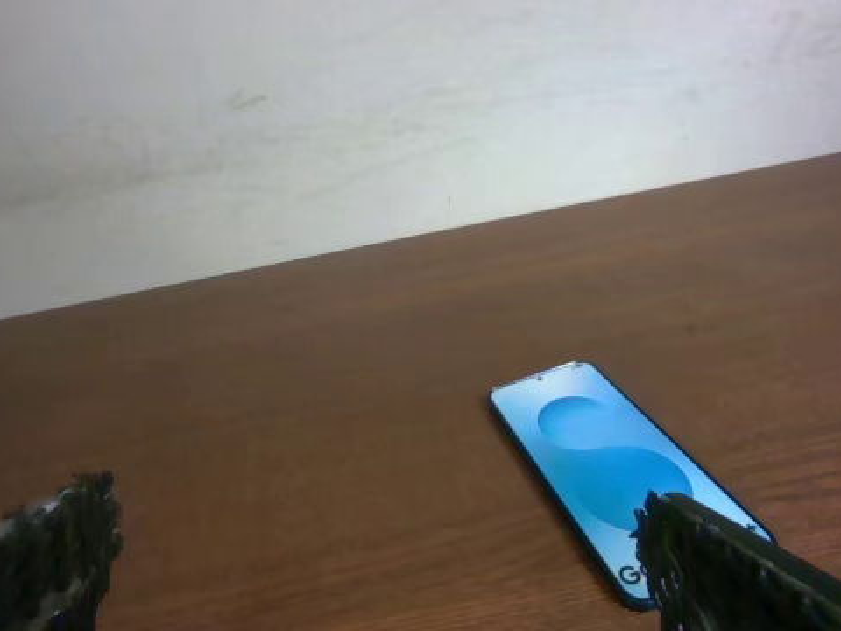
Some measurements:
Looking down the gripper's axis, the fingertips are behind the phone by 17.2 centimetres.
Compared with the jaws, the phone is off to the right.
